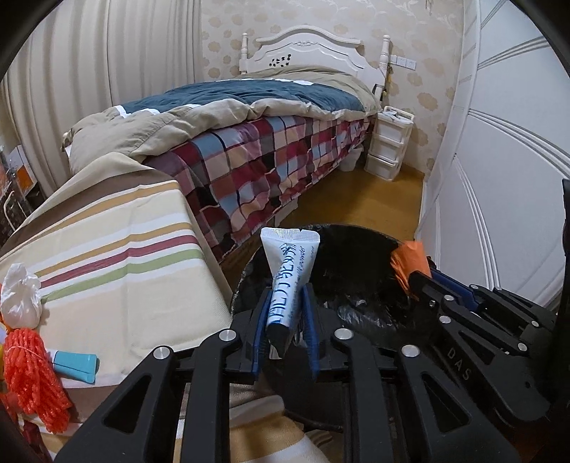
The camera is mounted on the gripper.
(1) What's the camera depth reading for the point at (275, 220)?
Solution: approx. 44.2 inches
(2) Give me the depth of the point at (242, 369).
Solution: approx. 2.5 inches
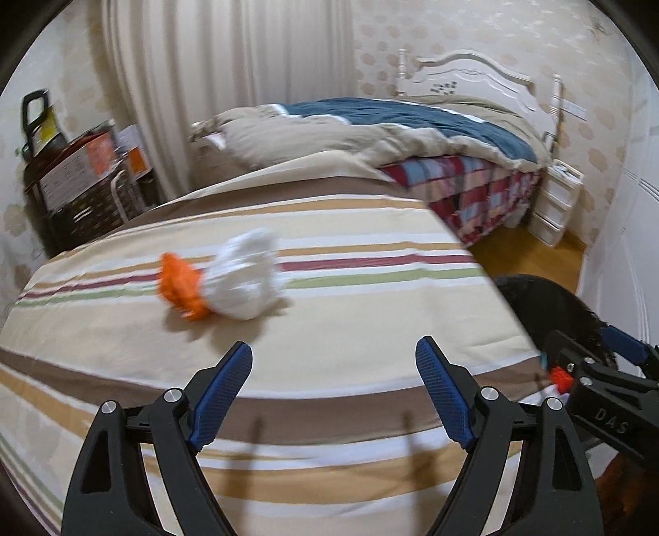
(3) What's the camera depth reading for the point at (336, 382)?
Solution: approx. 5.8 inches
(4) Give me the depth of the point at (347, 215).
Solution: approx. 11.2 inches
